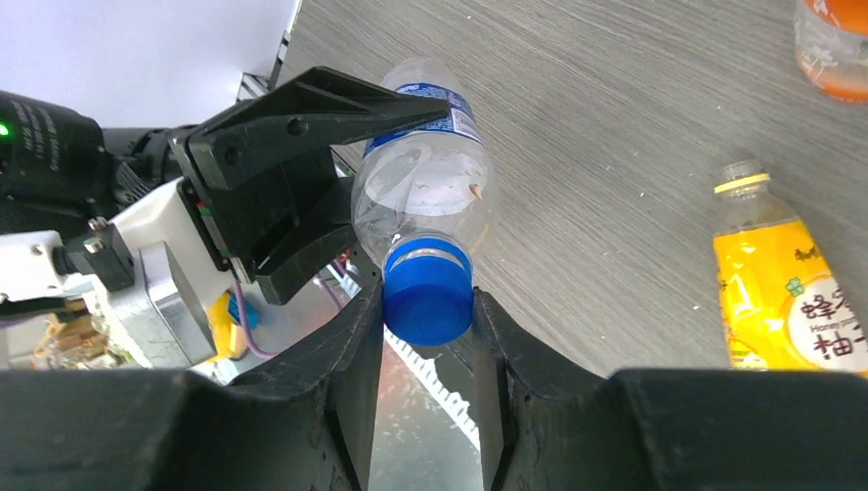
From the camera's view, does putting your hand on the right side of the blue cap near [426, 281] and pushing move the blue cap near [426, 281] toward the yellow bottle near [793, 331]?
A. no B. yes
A

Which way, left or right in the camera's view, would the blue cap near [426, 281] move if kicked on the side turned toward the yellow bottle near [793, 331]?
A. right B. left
B

